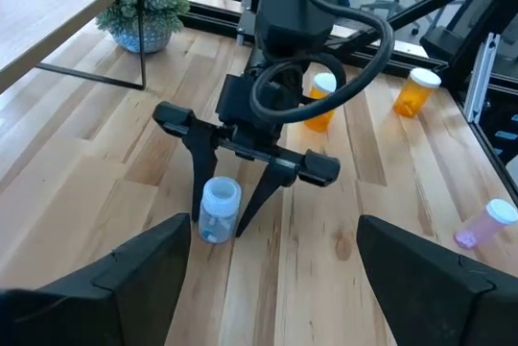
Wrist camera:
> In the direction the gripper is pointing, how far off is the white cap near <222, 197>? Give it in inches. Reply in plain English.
Approx. 6.0 inches.
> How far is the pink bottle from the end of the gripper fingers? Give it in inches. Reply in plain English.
12.4 inches away.
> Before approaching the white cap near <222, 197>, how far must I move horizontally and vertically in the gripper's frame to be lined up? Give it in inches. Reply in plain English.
The gripper should go 1.5 inches left and 2.2 inches down.
